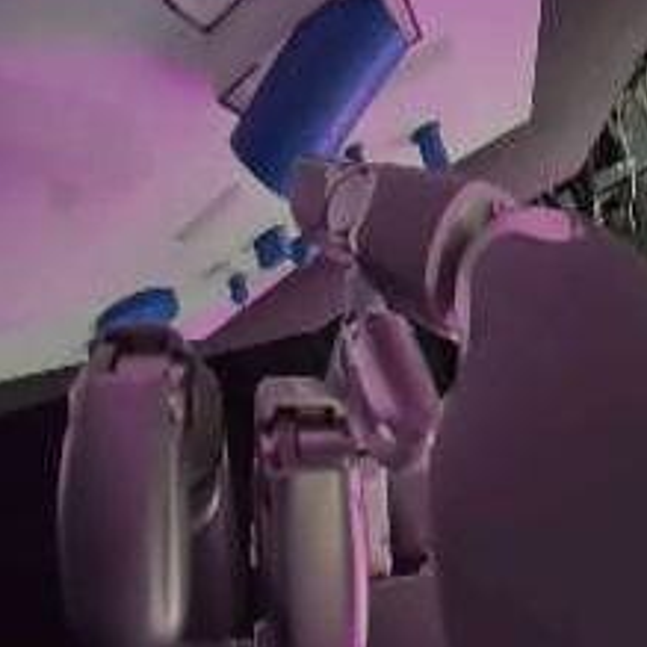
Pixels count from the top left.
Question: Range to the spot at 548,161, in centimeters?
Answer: 45.1 cm.

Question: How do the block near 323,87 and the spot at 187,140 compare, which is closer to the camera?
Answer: The block near 323,87.

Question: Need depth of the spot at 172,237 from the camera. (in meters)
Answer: 0.238 m.

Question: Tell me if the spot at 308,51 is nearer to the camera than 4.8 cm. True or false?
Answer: False.

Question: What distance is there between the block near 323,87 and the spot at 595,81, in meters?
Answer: 0.309 m.

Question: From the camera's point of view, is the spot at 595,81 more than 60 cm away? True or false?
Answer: False.

